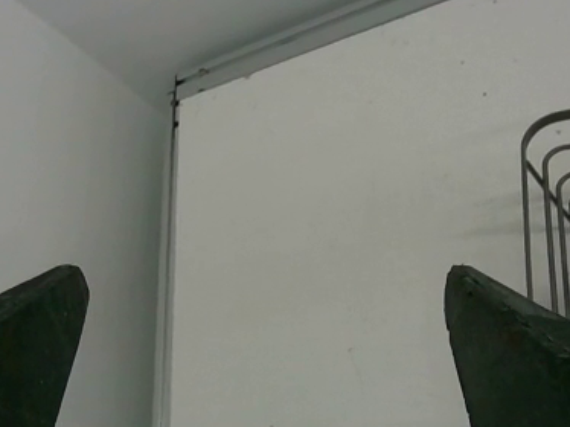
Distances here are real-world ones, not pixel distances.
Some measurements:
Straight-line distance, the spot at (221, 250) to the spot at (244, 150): 11 centimetres.
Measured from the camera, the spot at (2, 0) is 61 centimetres away.
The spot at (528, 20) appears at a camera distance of 51 centimetres.
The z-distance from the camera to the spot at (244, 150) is 60 centimetres.
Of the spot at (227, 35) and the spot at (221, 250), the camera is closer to the spot at (221, 250).
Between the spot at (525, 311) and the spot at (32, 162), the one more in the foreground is the spot at (525, 311).
